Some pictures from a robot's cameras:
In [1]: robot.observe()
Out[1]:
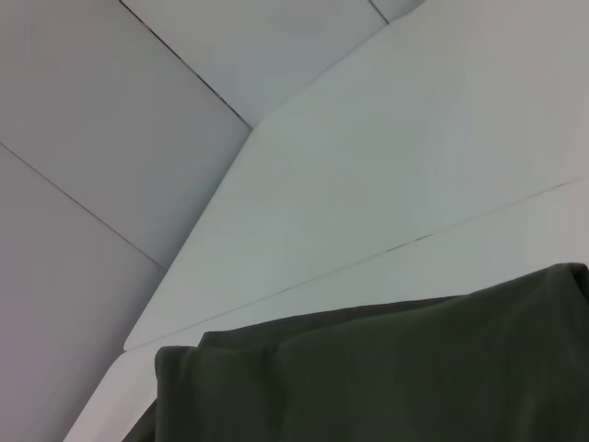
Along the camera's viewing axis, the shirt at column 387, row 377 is 37.6 cm out.
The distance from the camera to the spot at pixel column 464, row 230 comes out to 42.3 cm.
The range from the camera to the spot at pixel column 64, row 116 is 100.0 cm.
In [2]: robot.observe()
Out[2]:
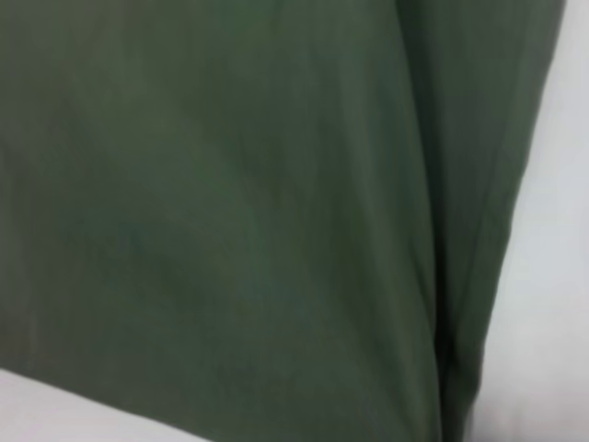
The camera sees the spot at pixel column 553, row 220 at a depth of 19.6 cm.
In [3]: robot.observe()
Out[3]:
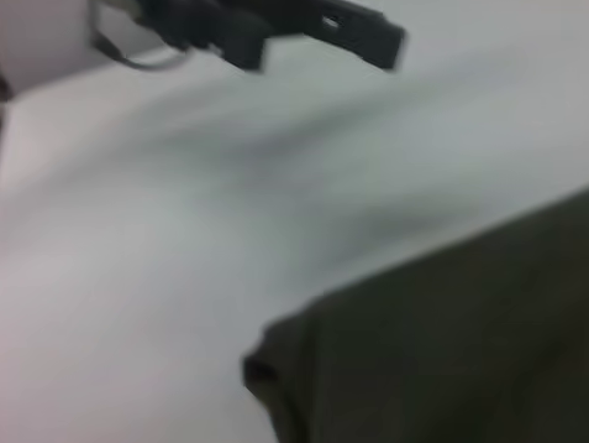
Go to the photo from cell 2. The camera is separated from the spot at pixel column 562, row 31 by 20.0 cm.
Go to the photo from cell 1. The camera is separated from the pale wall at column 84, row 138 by 101.3 cm.
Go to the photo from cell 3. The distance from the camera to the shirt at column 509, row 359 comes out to 32.9 cm.
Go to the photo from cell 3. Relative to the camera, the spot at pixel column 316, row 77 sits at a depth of 65.2 cm.
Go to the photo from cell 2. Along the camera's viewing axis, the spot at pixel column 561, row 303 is 19.3 cm out.
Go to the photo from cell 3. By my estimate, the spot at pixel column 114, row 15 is 82.5 cm from the camera.
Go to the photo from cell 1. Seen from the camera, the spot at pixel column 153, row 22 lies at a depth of 114.1 cm.
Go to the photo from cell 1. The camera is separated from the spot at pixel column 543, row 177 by 39.6 cm.
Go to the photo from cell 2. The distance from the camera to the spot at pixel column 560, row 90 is 19.8 cm.
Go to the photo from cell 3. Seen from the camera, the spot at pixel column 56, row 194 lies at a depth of 59.5 cm.
